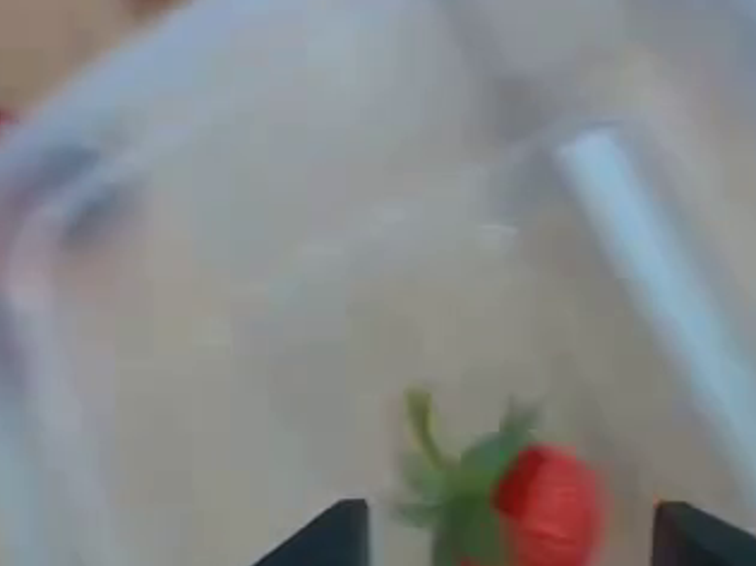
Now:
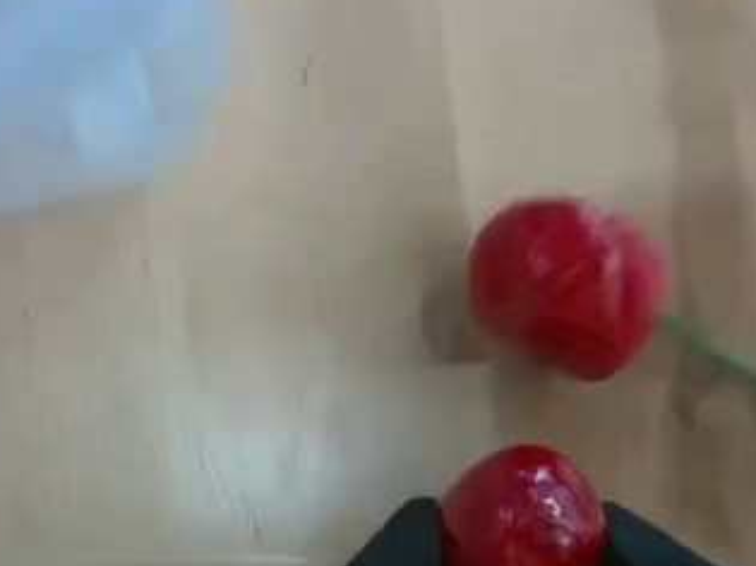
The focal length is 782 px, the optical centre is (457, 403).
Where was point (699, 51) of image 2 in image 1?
out of view
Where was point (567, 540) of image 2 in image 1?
moved
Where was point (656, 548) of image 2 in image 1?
on the gripper
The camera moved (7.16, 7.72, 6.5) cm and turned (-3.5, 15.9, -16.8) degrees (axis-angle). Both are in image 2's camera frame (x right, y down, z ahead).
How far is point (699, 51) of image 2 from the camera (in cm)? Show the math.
Same point in image 1: out of view, so can't triangulate
Depth ~ 12.7 cm
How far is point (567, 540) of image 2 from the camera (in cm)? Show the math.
Same point in image 1: it moved, so can't triangulate
Depth ~ 9.2 cm
